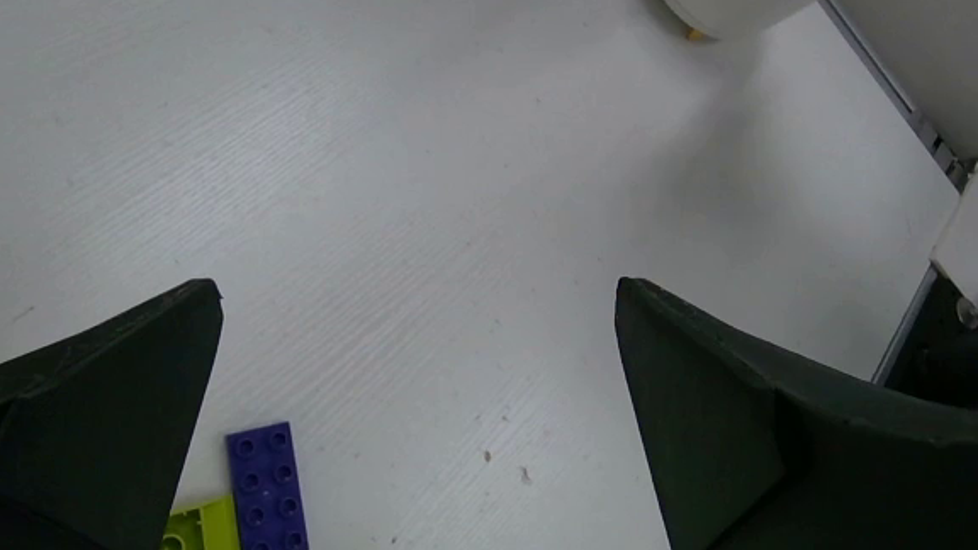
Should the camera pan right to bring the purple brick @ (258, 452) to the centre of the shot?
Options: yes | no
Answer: no
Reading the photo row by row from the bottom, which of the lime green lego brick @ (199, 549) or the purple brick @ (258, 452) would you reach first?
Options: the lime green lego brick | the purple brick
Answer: the lime green lego brick
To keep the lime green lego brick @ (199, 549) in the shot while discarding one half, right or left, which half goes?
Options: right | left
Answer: right
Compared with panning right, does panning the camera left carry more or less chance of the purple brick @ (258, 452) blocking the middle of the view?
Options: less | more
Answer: more
